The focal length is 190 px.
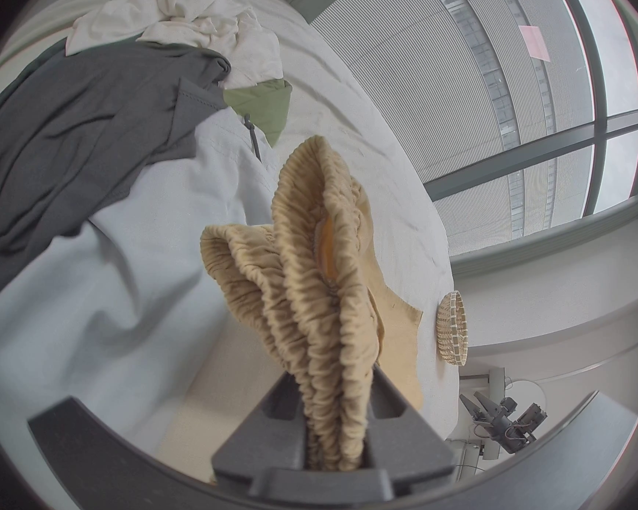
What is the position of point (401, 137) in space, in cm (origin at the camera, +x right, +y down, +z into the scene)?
(53.0, -76.7, 104.6)

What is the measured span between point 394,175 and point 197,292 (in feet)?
2.11

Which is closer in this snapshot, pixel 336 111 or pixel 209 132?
pixel 209 132

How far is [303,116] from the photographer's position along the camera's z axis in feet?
0.96

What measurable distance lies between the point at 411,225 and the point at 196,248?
61.2 cm

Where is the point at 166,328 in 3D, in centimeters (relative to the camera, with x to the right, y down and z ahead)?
(-10.0, 4.8, 10.2)

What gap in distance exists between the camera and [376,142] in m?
0.55

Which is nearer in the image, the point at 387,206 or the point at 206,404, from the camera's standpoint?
the point at 206,404

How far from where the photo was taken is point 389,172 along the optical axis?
537 mm

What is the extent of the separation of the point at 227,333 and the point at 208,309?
0.03 meters

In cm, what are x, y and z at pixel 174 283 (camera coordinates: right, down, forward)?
(-9.2, 1.9, 10.5)

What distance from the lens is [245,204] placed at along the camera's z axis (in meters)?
0.17

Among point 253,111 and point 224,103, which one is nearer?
point 224,103

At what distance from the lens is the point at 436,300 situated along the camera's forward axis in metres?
0.62

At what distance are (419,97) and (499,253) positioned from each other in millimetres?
1510

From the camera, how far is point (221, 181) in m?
0.14

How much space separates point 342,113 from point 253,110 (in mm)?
313

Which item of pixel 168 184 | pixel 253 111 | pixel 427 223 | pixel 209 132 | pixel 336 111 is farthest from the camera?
pixel 427 223

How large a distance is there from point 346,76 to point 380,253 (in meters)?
0.77

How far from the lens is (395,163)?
2.167 feet

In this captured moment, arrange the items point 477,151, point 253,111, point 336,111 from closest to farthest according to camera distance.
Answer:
point 253,111 → point 336,111 → point 477,151

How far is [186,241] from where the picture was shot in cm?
11.5

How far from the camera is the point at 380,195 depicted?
0.44 m
